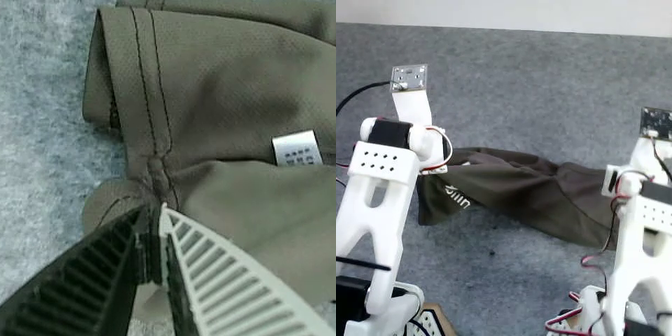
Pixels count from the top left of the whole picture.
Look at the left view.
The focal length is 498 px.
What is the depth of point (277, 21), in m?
0.203
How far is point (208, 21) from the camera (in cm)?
19.7
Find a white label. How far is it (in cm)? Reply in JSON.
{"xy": [299, 148], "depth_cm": 20.3}
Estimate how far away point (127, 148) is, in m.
0.201
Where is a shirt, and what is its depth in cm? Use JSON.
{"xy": [291, 101], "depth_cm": 19.8}
